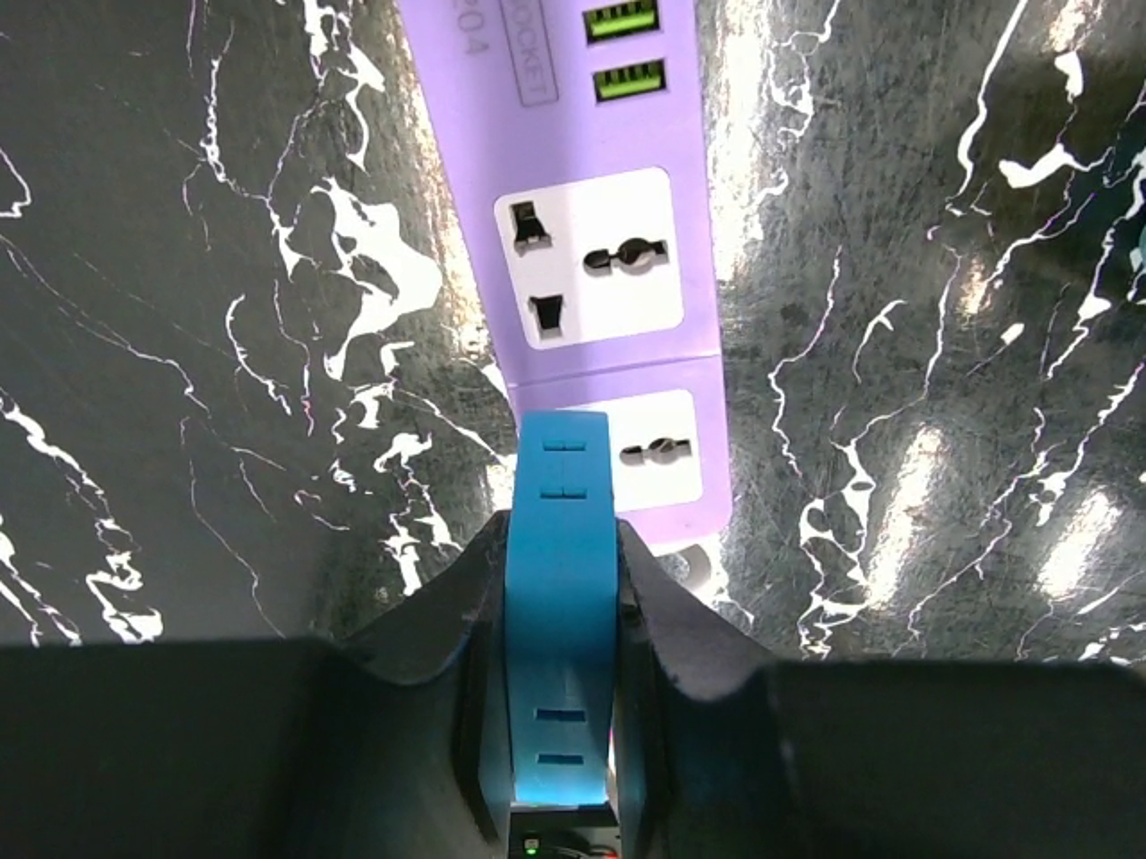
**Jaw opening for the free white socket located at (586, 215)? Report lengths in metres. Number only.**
0.033

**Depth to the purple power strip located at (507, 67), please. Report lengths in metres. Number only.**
0.116

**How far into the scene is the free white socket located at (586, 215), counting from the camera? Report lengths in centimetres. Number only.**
13.2

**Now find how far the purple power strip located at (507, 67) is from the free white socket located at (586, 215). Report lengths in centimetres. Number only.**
2.9

